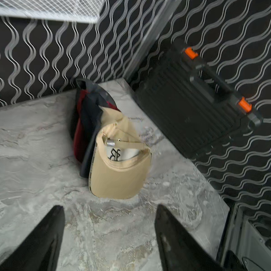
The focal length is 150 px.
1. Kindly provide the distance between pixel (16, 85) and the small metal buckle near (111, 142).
0.304 metres
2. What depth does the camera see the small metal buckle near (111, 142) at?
0.414 metres
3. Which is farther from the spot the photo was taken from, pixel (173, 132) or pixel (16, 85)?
pixel (173, 132)
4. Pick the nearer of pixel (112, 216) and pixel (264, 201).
pixel (112, 216)
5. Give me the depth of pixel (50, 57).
0.392 metres
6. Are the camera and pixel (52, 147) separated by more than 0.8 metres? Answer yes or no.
no
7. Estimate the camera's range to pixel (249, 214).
0.719 metres
